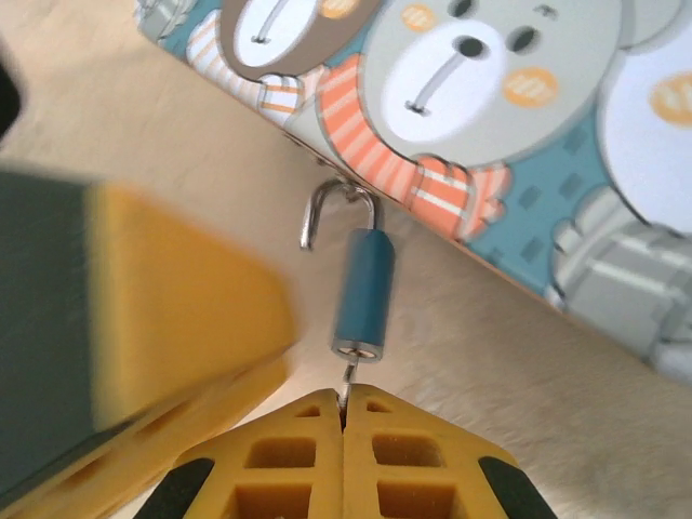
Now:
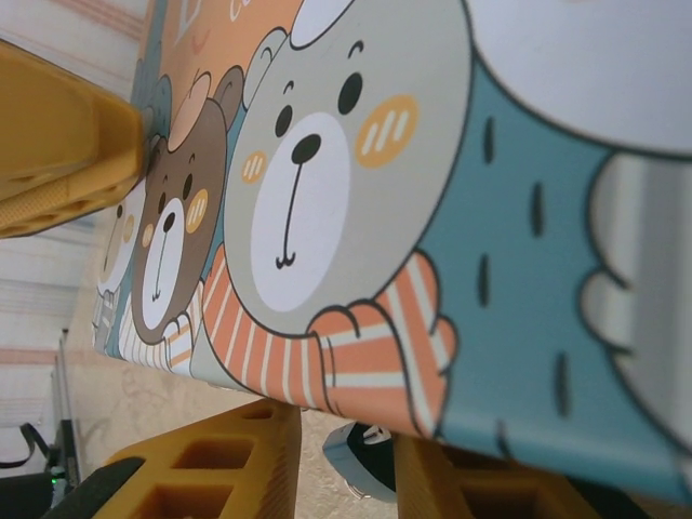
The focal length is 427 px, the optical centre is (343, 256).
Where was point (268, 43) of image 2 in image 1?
out of view
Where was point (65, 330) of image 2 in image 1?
out of view
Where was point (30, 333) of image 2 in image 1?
out of view
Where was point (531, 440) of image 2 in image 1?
on the gripper
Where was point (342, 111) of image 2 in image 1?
moved
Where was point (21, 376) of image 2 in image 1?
out of view
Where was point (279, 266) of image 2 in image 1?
moved
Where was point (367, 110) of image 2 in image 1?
moved
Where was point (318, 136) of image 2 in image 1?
moved
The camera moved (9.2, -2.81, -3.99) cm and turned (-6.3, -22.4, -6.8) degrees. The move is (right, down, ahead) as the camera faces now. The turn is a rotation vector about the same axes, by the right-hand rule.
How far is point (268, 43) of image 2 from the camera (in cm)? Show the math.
Match in image 1: out of view, so can't triangulate
Estimated depth ≈ 6.7 cm
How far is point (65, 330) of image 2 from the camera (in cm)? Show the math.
Match in image 1: out of view, so can't triangulate
Estimated depth ≈ 67.5 cm
